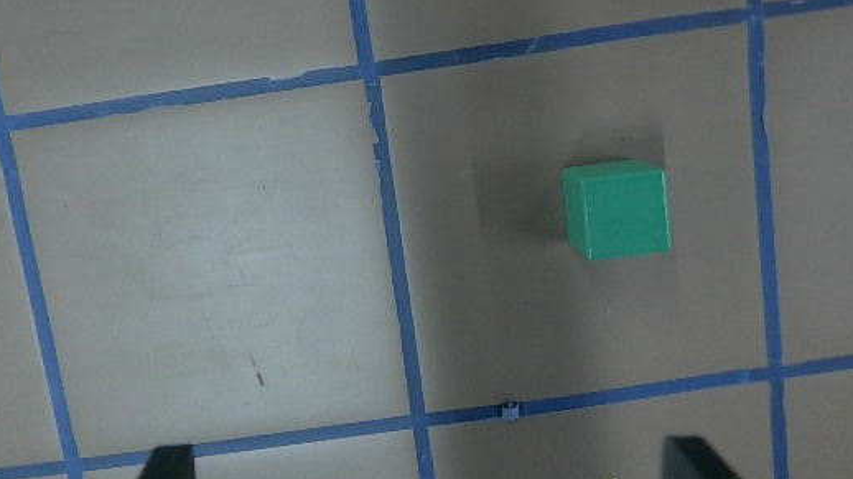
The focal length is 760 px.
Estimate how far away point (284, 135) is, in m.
0.49
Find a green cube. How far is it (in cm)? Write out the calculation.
Location: (616, 204)
Opposite edges: (567, 214), (667, 203)
Apparent size = √((667 - 567)² + (214 - 203)²) = 101 px
Real size ≈ 5.8 cm
Distance from the camera = focal length · real size / apparent size = 760 · 5.8 / 101 = 43.6 cm
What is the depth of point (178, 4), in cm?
47.5
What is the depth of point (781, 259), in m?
0.50
